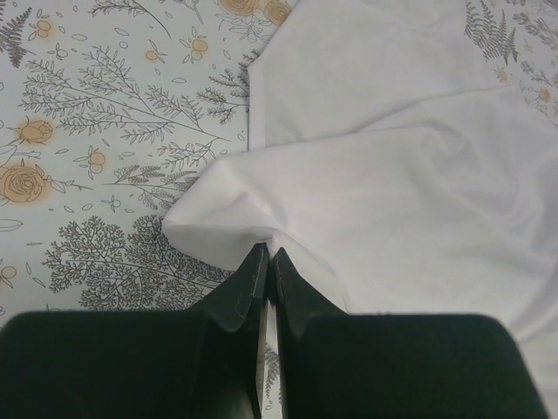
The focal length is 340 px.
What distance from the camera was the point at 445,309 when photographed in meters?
0.338

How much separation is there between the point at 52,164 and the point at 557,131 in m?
0.562

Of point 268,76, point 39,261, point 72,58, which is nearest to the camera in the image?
point 39,261

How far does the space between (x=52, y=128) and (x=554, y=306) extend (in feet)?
1.752

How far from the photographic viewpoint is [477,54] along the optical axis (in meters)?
0.406

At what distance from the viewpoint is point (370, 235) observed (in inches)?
12.70

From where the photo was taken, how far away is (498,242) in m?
0.374

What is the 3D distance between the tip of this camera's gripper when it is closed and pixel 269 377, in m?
0.053

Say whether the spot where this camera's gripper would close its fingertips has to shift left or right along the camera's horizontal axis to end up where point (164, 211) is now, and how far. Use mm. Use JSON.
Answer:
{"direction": "left", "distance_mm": 82}

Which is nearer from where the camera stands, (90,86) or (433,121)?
(90,86)

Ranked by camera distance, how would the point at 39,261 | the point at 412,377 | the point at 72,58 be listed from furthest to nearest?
1. the point at 72,58
2. the point at 39,261
3. the point at 412,377

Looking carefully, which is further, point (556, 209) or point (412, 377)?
point (556, 209)

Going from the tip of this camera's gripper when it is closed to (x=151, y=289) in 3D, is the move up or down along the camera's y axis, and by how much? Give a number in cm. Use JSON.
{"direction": "down", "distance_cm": 3.9}

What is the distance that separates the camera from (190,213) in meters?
0.248

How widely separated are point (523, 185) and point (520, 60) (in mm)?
165

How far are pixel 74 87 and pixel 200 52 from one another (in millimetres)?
105

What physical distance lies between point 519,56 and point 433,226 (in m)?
0.274

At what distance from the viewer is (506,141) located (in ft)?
1.316

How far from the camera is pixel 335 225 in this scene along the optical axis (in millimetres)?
311

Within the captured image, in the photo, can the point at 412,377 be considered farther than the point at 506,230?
No

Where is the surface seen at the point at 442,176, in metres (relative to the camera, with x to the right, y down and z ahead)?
(0.181, -0.038, 0.361)

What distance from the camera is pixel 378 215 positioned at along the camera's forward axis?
12.93 inches

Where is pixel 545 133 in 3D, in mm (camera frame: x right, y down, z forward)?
(344, -99, 425)

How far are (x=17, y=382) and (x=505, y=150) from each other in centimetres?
48.2

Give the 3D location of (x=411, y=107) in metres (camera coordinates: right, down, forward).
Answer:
(0.147, -0.111, 0.360)

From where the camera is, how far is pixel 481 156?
0.384 meters

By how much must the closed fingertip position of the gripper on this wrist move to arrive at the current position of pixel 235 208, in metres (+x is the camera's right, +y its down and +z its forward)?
(-0.026, -0.021, 0.107)
